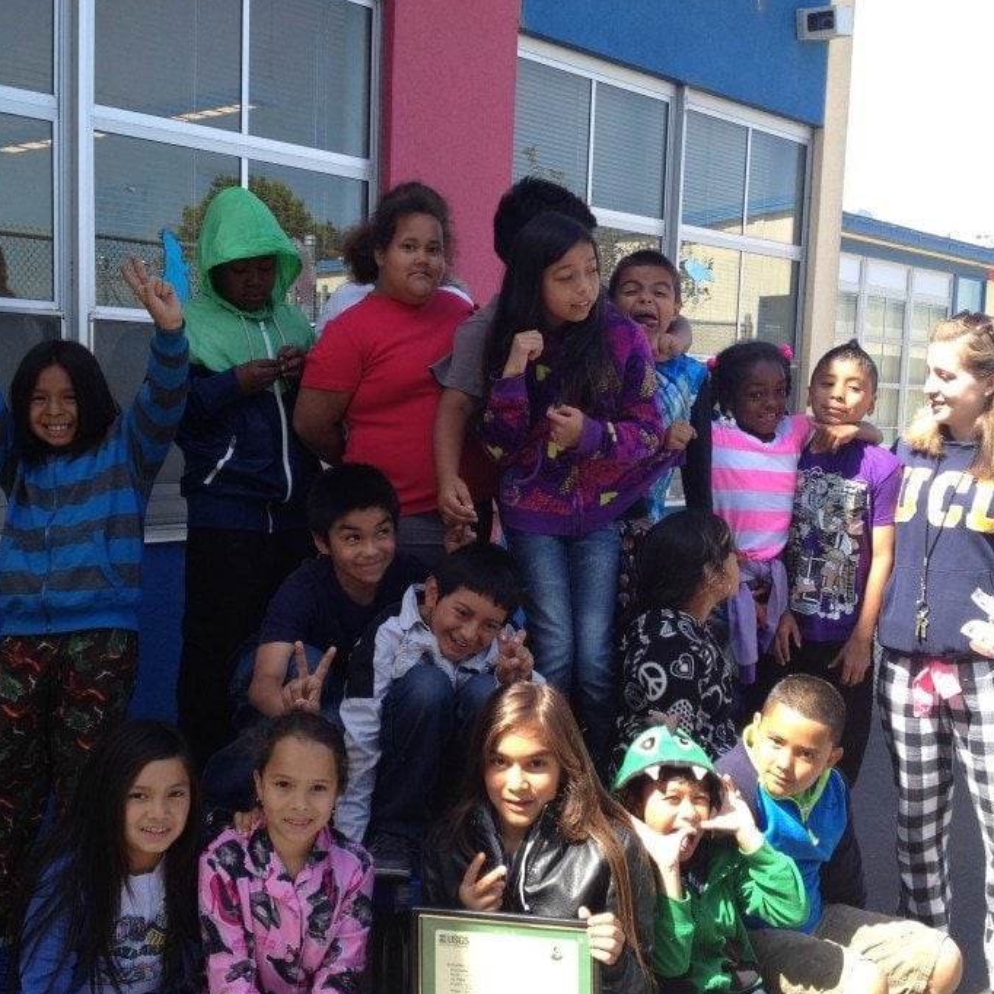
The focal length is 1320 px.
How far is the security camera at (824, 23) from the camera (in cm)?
685.2
